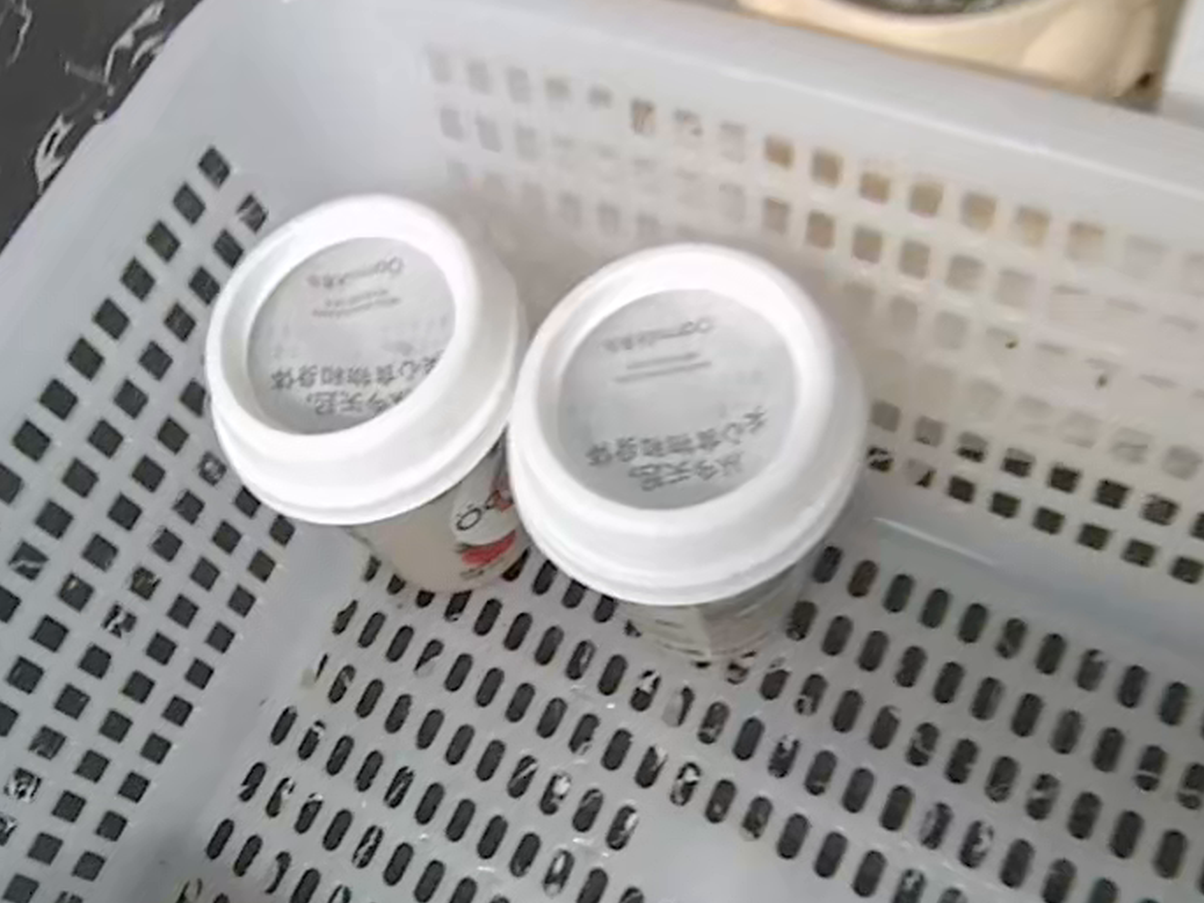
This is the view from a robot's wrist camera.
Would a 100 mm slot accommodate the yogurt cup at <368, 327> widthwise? yes
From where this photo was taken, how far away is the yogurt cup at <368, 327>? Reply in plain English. By my estimate, the yogurt cup at <368, 327> is 263 mm from the camera.
